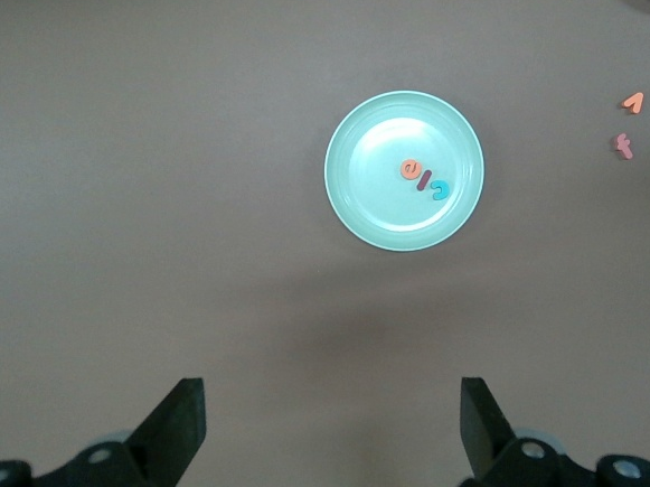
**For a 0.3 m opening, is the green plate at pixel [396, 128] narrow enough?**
yes

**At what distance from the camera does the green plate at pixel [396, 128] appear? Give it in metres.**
0.547 m

